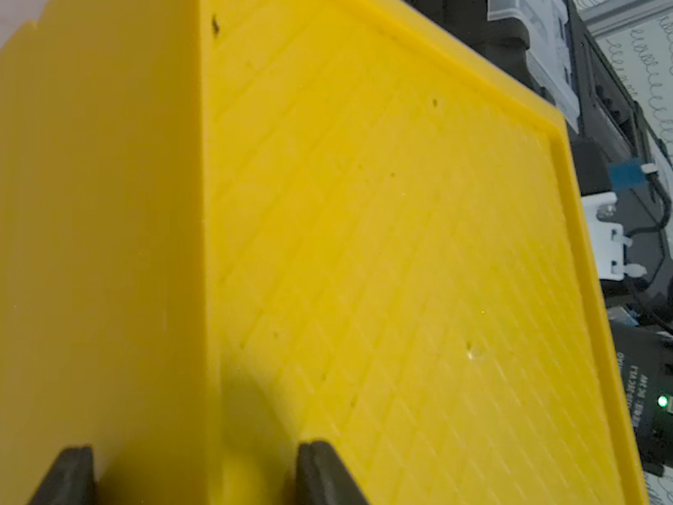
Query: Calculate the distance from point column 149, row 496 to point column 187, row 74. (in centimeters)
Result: My estimate is 6.2 cm.
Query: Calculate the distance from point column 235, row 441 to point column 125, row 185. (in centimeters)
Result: My estimate is 4.6 cm.
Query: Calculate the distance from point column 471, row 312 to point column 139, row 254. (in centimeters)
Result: My estimate is 10.2 cm.
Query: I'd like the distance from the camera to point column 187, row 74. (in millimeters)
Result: About 89 mm from the camera.
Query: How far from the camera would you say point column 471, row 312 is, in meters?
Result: It's about 0.167 m away.
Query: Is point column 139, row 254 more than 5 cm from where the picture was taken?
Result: yes
